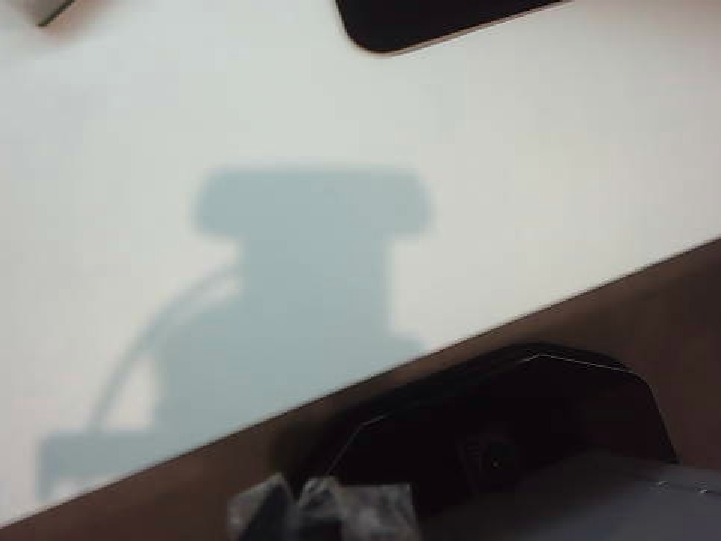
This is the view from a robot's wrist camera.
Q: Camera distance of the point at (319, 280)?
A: Approximately 26 cm.
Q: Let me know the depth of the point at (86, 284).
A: Approximately 25 cm.
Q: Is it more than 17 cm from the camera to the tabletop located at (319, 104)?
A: Yes.
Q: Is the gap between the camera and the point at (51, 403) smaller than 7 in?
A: No.
